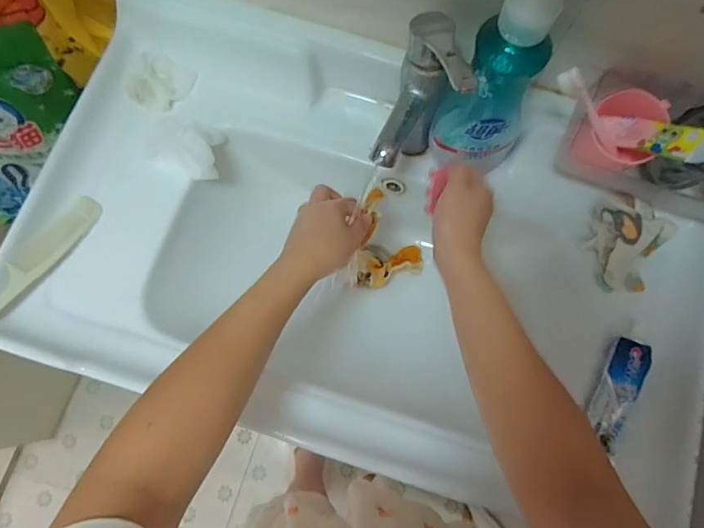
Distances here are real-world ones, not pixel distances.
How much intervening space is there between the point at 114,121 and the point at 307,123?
248mm

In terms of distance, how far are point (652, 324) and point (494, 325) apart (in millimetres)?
272

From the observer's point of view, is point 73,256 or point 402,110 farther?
point 73,256

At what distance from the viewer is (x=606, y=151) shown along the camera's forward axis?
47.7 centimetres

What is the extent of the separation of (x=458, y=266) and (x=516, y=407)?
0.131 m

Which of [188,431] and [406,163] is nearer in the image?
[188,431]

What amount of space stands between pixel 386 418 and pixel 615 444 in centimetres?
25.9

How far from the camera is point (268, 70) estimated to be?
61.7cm

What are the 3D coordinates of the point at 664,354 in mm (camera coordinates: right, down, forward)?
(360, 104, 524)

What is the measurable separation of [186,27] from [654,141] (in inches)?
22.37

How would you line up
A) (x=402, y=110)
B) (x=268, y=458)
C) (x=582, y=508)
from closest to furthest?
1. (x=582, y=508)
2. (x=402, y=110)
3. (x=268, y=458)

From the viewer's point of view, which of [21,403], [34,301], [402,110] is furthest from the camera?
[21,403]

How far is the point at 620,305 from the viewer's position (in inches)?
22.04

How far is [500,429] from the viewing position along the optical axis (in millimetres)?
377

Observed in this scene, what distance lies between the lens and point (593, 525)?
12.54 inches

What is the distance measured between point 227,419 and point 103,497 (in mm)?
93

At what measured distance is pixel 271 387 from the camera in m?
0.525

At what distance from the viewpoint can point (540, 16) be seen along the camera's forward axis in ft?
1.196

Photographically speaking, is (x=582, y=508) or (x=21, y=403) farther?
(x=21, y=403)

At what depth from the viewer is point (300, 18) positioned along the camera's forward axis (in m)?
0.573

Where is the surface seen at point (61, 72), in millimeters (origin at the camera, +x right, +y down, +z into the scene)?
(-417, -276, 679)

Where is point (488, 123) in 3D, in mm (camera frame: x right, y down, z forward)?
(145, -149, 485)

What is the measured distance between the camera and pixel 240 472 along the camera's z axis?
1.276 meters
